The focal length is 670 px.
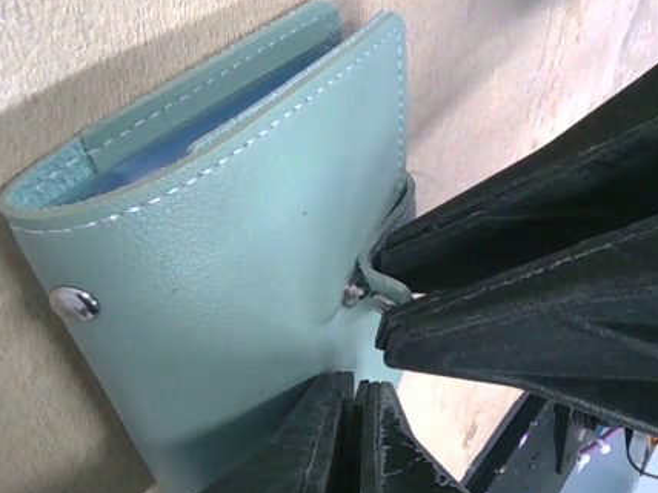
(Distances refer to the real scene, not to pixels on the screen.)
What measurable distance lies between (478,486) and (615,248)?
0.253 metres

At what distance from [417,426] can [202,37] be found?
167 mm

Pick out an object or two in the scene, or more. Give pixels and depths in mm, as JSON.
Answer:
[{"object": "snap stud", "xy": [74, 304], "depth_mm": 95}, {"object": "card holder", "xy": [223, 218], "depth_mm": 104}]

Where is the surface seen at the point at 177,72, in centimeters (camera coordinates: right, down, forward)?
(-2.4, -2.8, 11.2)

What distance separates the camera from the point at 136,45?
104 millimetres

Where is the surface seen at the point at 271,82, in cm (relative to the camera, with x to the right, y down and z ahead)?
(-1.0, -3.0, 12.5)

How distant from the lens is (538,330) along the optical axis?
0.119 m

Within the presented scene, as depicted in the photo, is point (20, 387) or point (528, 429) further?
point (528, 429)

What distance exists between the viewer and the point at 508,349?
124 millimetres

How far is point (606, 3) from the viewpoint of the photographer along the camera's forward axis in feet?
0.851

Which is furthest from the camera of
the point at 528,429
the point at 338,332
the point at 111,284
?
the point at 528,429

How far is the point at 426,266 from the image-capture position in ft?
0.457

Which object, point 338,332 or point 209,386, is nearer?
point 209,386

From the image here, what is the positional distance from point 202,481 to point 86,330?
0.044 m

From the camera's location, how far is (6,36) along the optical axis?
0.090m

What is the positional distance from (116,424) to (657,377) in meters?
0.106

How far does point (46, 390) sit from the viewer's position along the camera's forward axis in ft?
0.357

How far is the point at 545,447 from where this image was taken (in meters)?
0.389
